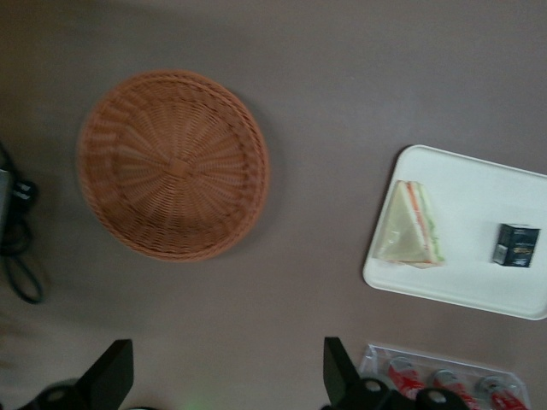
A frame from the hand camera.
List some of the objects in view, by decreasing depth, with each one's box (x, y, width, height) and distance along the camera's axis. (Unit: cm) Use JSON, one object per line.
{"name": "clear plastic bin", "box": [359, 344, 173, 66], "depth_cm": 65.1}
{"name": "wrapped sandwich", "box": [375, 180, 69, 88], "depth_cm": 58.6}
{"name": "white tray", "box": [363, 145, 184, 174], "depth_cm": 57.7}
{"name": "small black box", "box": [492, 224, 48, 43], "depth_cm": 56.9}
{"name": "brown wicker basket", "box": [79, 70, 190, 191], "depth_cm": 54.7}

